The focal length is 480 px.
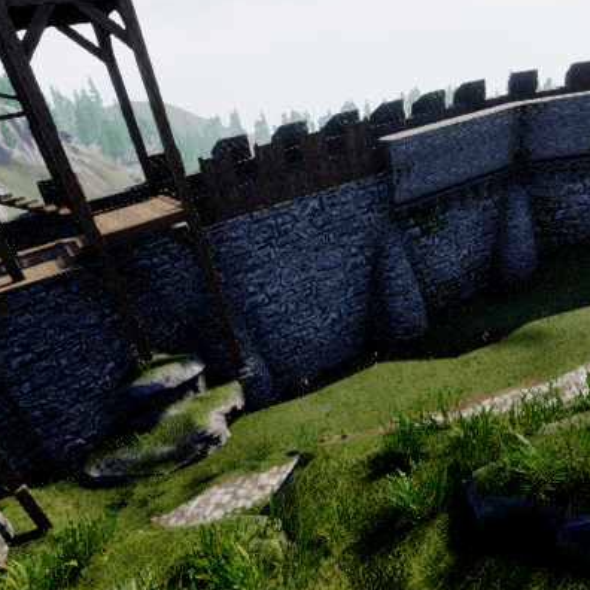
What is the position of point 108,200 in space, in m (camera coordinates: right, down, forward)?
(-6.96, -3.41, 19.54)

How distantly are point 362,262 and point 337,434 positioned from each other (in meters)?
9.18

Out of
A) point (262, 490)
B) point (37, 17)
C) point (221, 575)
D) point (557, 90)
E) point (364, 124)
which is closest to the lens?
point (221, 575)

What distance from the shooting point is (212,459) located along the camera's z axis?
1567cm

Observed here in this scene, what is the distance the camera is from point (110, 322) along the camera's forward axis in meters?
16.2

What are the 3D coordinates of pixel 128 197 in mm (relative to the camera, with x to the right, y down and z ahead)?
(-6295, -3595, 19864)

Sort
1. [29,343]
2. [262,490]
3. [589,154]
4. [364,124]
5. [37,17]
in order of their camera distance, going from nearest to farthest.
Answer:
[262,490] → [37,17] → [29,343] → [364,124] → [589,154]

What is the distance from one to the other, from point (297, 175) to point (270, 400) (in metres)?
8.88

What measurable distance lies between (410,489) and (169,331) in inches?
540

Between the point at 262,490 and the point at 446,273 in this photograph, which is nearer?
the point at 262,490

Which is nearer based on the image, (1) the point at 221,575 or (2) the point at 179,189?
(1) the point at 221,575

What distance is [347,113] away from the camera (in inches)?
942

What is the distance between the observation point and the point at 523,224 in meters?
24.7

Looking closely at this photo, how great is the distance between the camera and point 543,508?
4.57 metres

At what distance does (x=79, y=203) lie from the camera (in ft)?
48.4

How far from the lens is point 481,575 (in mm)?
4437

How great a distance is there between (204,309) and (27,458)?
24.5ft

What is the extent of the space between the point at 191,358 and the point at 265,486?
20.7ft

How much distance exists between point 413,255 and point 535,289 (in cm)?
657

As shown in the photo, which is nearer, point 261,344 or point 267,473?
point 267,473

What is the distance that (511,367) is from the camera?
16988mm

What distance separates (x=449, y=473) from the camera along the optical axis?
5.99 meters

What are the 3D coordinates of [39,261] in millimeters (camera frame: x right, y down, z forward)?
(-8162, -940, 16617)
